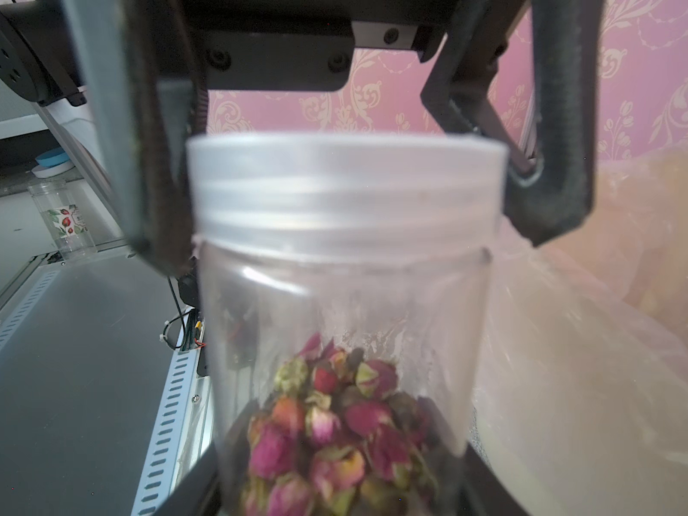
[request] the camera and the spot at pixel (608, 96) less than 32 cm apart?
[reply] no
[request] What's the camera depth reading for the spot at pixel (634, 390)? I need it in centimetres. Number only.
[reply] 11.2
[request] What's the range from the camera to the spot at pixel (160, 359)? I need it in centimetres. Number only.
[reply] 45.5
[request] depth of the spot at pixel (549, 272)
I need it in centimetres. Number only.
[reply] 14.6
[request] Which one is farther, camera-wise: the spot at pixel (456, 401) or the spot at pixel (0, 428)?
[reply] spot at pixel (0, 428)
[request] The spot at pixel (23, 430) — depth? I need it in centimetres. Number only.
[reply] 39.8
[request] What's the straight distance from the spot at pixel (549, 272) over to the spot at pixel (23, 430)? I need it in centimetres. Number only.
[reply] 64.8
